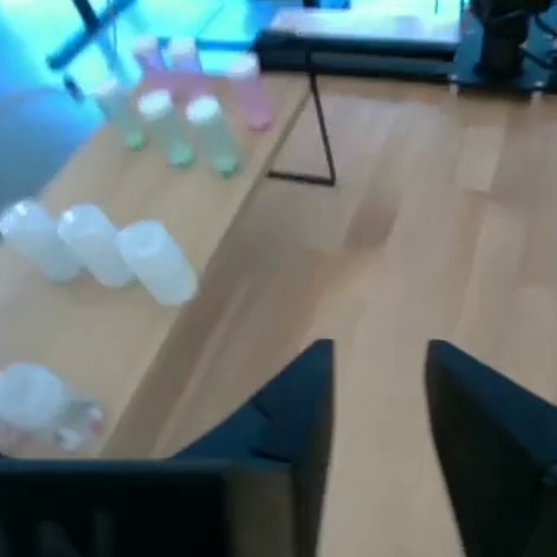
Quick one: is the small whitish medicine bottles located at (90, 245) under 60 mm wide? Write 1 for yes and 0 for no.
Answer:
1
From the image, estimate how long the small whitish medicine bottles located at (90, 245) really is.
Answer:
roughly 65 mm
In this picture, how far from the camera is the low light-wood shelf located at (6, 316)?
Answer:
roughly 375 mm
